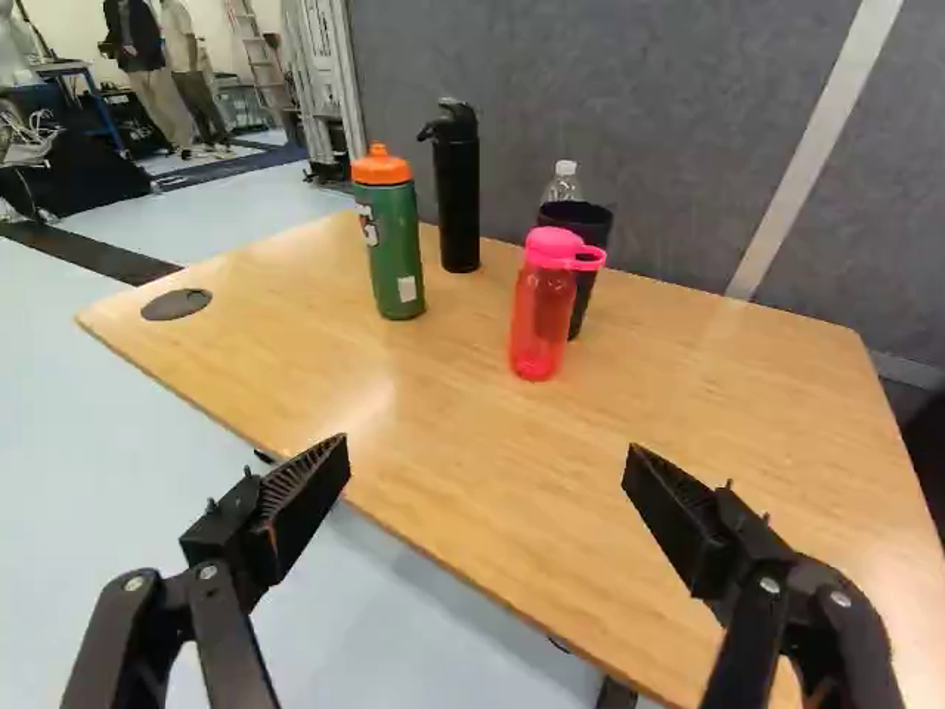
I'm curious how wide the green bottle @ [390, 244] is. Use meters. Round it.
~0.07m
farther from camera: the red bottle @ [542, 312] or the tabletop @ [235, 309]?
The tabletop
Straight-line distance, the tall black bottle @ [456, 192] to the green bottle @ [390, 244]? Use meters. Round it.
~0.18m
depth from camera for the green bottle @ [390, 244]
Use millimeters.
~447mm
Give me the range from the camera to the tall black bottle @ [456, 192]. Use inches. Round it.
~22in
